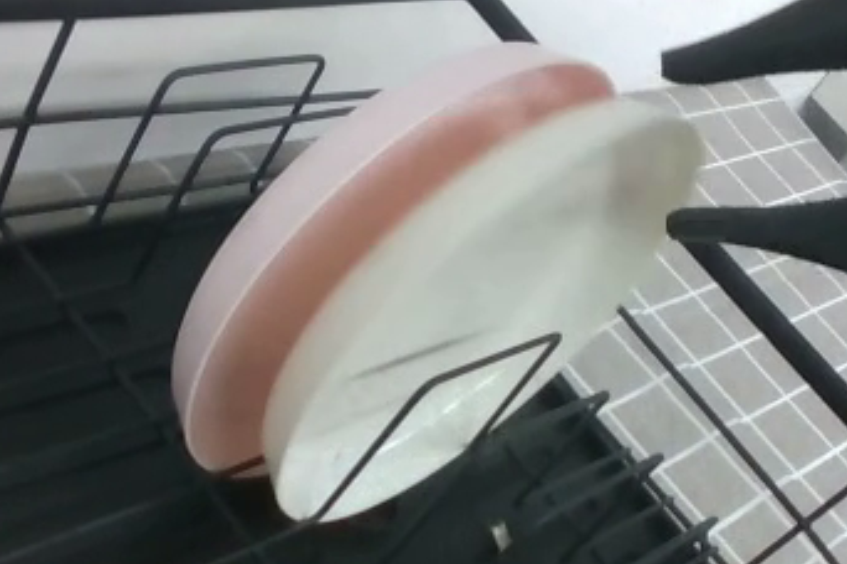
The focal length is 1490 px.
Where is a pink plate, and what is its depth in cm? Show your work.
Location: (345, 191)
Endpoints: (179, 407), (531, 46)
Span in the image = √((531 - 179)² + (407 - 46)²) = 504 px
True span ≈ 15.1 cm
Depth = focal length × true span / span in the image = 1490 × 15.1 / 504 = 44.6 cm
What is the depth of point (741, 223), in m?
0.44
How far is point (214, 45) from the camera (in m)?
0.59
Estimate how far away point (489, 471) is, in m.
0.62
